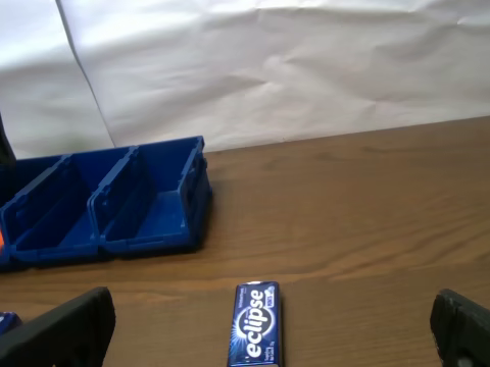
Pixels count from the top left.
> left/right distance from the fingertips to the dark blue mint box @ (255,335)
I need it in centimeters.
Left by 1.8 centimeters
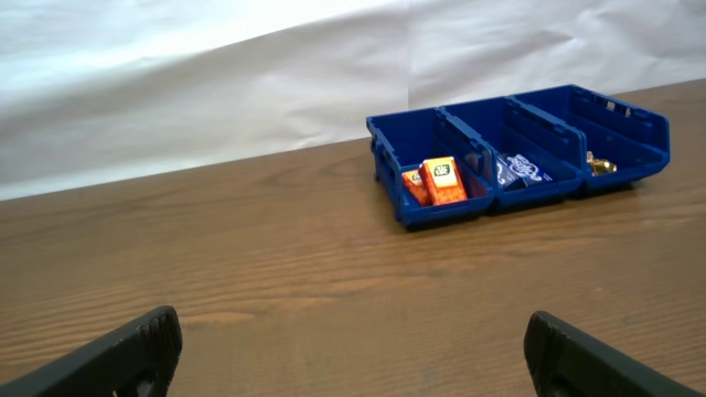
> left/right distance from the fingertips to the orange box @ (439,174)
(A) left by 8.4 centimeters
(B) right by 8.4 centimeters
(B) right by 8.4 centimeters
